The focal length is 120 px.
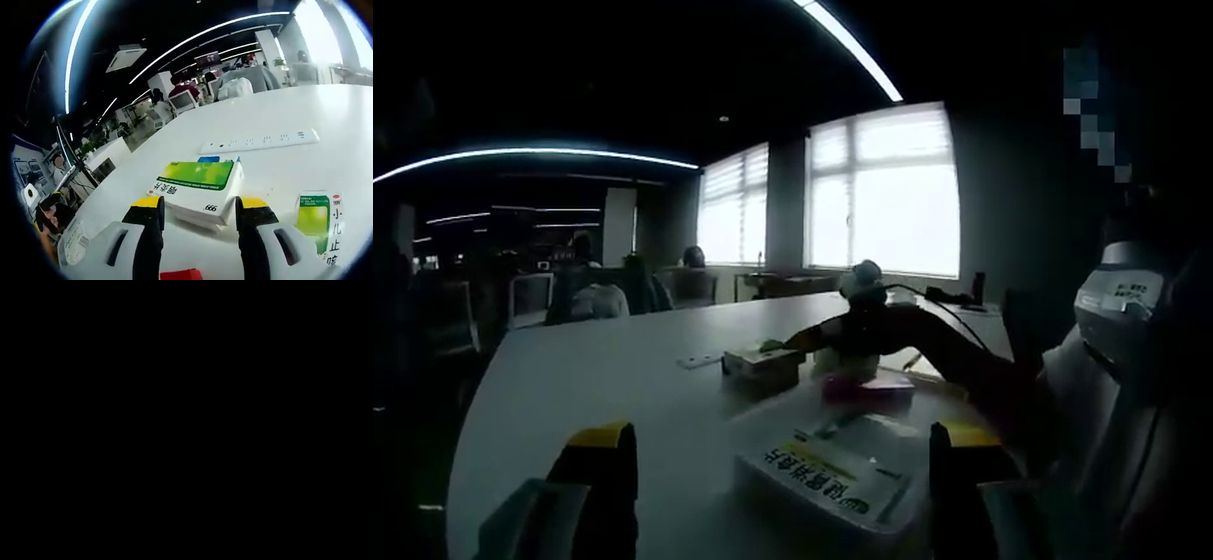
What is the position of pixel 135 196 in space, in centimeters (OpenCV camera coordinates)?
(-15.8, 13.6, 25.7)

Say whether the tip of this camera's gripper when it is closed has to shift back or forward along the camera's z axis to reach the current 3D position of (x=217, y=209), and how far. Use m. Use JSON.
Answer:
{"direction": "back", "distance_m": 0.026}

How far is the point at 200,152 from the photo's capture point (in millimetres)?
327

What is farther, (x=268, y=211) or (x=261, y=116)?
(x=261, y=116)

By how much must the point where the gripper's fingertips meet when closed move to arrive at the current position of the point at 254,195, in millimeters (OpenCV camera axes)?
(69, 23, 28)

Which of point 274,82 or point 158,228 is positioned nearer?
point 158,228

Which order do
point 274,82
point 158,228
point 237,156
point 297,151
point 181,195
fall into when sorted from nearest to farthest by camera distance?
point 158,228 → point 181,195 → point 297,151 → point 237,156 → point 274,82

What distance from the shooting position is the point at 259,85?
0.87m

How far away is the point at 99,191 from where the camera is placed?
1.132 feet

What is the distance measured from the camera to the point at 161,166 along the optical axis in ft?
1.12

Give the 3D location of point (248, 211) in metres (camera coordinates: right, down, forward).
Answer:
(0.037, 0.052, 0.077)

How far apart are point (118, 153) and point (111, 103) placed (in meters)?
4.10

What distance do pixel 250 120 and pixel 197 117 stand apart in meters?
0.36

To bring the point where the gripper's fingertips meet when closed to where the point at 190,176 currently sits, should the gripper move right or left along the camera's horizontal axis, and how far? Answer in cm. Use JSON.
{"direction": "left", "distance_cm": 2.2}

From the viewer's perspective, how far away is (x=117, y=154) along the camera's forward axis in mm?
1663

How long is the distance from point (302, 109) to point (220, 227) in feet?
1.38

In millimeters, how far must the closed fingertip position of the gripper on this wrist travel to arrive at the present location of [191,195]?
20

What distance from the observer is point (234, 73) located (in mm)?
1032

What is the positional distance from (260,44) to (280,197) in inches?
238.54

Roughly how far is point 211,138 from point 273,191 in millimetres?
257

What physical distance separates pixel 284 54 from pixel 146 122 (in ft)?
21.37

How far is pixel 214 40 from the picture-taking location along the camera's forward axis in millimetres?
3748

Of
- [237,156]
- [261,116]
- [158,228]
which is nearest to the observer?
[158,228]

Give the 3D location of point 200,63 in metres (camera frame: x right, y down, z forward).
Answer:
(0.033, -1.987, 2.694)

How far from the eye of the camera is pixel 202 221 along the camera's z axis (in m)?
0.12

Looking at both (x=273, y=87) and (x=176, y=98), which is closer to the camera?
(x=273, y=87)

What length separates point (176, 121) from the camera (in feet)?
2.58
